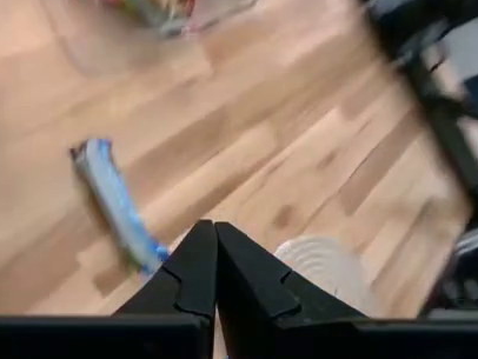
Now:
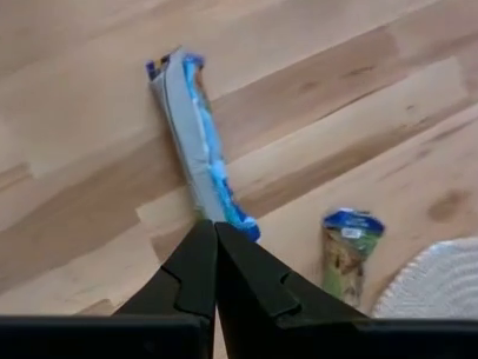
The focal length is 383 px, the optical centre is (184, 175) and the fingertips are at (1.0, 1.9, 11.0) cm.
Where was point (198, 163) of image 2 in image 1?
[120, 212]
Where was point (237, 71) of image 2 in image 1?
[133, 146]
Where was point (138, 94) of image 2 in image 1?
[65, 172]
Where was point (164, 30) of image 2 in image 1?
[78, 124]
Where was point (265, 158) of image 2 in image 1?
[164, 202]
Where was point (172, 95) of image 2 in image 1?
[94, 168]
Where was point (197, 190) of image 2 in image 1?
[122, 232]
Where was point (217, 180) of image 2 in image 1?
[134, 223]
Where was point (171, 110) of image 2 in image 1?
[94, 178]
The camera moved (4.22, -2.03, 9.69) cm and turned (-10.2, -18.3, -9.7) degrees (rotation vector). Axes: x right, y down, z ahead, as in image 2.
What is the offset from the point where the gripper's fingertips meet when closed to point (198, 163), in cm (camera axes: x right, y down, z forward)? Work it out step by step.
Same point in image 1: (120, 212)
Lens distortion: small
Corrected for the turn = (120, 212) rotated by (10.2, 18.3, 9.7) degrees = (244, 143)
Parallax in x = 244 − 198 = 46 px
Pixels from centre = 244 − 184 = 60 px
Depth = (focal length × move right − pixels from centre × move ahead) ÷ parallax = (383 × 4.22 − 60 × 9.69) ÷ 46 = (1616.26 − 581.4) ÷ 46 = 1034.86 ÷ 46 = 22.5 cm
Right of the camera = (x − centre x) × depth ÷ focal length = (198 − 184) × 22.5 ÷ 383 = 0.8 cm
Down from the camera = (y − centre y) × depth ÷ focal length = (163 − 175) × 22.5 ÷ 383 = -0.7 cm
Offset = (right, down, depth) − fingertips = (0.8, -0.7, 22.5) − (1.0, 1.9, 11.0) = (-0.2, -2.6, 11.5) cm
Would the fingertips close on that exact spot? no
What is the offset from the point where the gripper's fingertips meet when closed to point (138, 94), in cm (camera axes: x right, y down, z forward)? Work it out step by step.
Same point in image 1: (65, 172)
Lens distortion: small
Corrected for the turn = (65, 172) rotated by (10.2, 18.3, 9.7) degrees = (197, 95)
Parallax in x = 197 − 138 = 59 px
Pixels from centre = 197 − 184 = 13 px
Depth = (focal length × move right − pixels from centre × move ahead) ÷ parallax = (383 × 4.22 − 13 × 9.69) ÷ 59 = (1616.26 − 125.97) ÷ 59 = 1490.29 ÷ 59 = 25.3 cm
Right of the camera = (x − centre x) × depth ÷ focal length = (138 − 184) × 25.3 ÷ 383 = -3.0 cm
Down from the camera = (y − centre y) × depth ÷ focal length = (94 − 175) × 25.3 ÷ 383 = -5.4 cm
Offset = (right, down, depth) − fingertips = (-3.0, -5.4, 25.3) − (1.0, 1.9, 11.0) = (-4.0, -7.3, 14.3) cm
Would the fingertips close on that exact spot? no
